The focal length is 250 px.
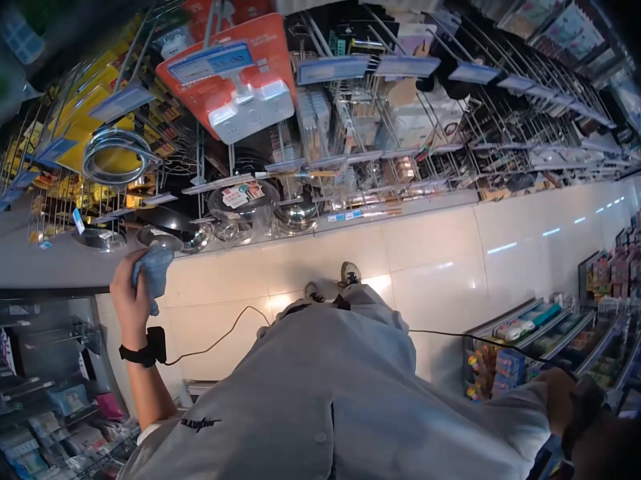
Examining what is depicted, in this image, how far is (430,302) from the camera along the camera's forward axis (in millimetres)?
1747

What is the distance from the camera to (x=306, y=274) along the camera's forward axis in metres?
1.646

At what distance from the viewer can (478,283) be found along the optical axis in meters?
1.768

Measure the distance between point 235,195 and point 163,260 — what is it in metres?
0.586

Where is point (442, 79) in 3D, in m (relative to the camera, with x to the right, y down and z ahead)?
(0.356, -0.452, 0.528)

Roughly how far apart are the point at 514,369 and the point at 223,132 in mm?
1694

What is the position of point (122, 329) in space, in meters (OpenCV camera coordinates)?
(-0.319, 0.149, 0.286)

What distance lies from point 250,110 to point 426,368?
206.4cm

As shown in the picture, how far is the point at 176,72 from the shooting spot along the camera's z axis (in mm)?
168

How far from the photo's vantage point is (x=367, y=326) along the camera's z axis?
46.0cm

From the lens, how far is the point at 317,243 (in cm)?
162.8

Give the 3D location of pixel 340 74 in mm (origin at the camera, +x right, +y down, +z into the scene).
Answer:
(28, -194, 242)

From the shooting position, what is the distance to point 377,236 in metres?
1.638

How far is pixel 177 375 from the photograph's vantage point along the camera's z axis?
169.4 centimetres

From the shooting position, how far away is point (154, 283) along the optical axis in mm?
369

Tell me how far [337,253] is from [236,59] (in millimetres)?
1477

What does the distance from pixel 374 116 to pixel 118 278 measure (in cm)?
75.1
